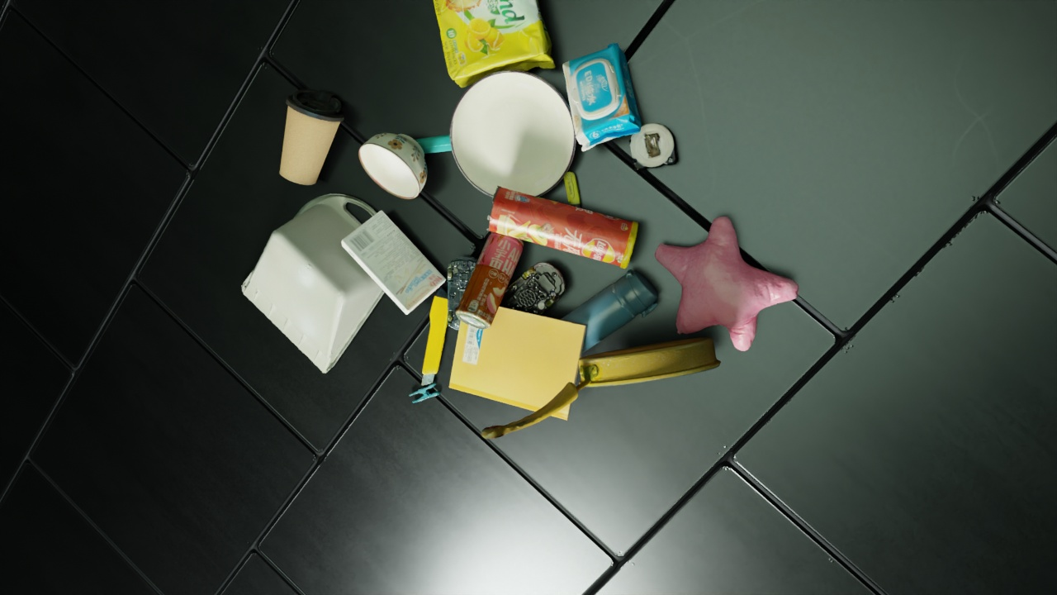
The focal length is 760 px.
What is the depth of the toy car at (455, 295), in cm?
121.4
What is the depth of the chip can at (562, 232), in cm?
111.8
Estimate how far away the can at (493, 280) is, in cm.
115.4
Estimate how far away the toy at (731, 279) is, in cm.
108.5
